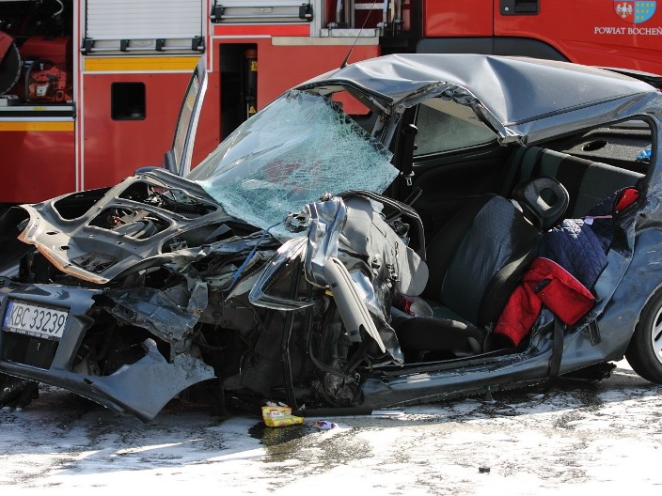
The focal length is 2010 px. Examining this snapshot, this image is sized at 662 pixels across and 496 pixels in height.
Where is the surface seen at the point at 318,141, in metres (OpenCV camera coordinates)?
(-0.06, -0.52, 9.88)

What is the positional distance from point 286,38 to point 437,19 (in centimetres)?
147

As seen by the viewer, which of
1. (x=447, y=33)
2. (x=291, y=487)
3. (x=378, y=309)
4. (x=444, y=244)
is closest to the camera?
(x=291, y=487)

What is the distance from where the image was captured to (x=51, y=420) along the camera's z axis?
29.3 feet

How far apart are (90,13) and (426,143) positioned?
707cm

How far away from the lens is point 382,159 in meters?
9.68

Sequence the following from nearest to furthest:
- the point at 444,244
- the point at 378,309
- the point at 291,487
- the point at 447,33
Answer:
the point at 291,487, the point at 378,309, the point at 444,244, the point at 447,33

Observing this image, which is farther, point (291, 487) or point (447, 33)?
point (447, 33)

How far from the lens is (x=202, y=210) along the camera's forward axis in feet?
29.5

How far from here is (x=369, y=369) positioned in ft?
29.2

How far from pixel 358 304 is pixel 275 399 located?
3.48 feet

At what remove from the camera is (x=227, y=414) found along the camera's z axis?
898cm

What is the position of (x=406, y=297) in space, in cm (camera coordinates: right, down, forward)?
(37, 24, 985)

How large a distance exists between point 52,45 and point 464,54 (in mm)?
9878

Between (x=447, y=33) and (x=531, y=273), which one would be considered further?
(x=447, y=33)

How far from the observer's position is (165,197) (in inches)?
369

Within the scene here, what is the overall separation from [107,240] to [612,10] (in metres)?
8.68

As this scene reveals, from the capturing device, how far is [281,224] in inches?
338

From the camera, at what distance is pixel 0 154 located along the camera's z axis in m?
19.0

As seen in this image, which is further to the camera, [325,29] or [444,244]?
[325,29]

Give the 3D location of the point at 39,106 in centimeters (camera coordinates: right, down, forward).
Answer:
(-271, -132, 1878)

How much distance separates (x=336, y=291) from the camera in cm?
785

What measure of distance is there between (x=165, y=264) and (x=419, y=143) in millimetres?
4158
